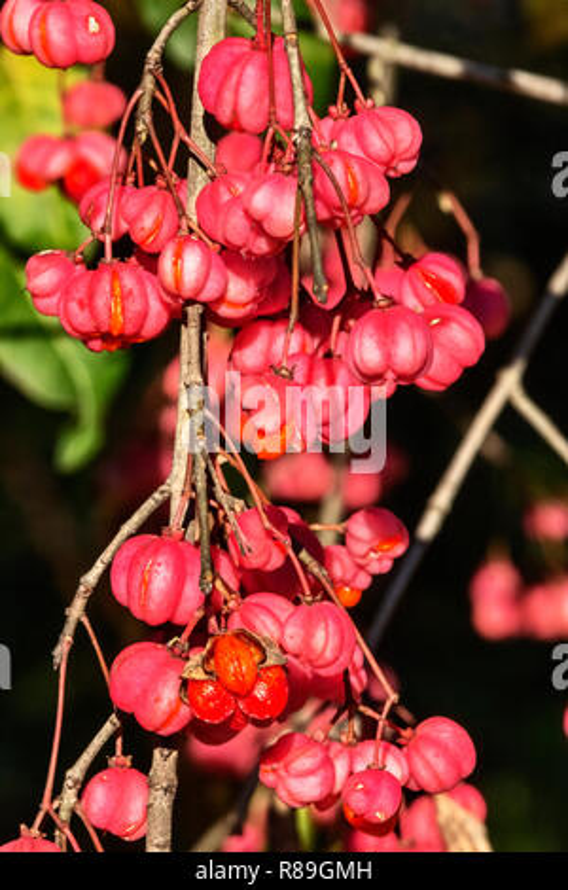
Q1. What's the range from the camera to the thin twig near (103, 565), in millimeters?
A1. 250mm

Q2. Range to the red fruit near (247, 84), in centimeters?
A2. 24.0cm

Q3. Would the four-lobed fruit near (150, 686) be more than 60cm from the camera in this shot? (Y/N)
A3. N

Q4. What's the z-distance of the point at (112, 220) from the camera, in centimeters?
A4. 25.5cm

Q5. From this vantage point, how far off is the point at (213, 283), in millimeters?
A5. 244mm

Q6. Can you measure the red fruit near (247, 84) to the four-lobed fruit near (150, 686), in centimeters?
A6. 7.3cm

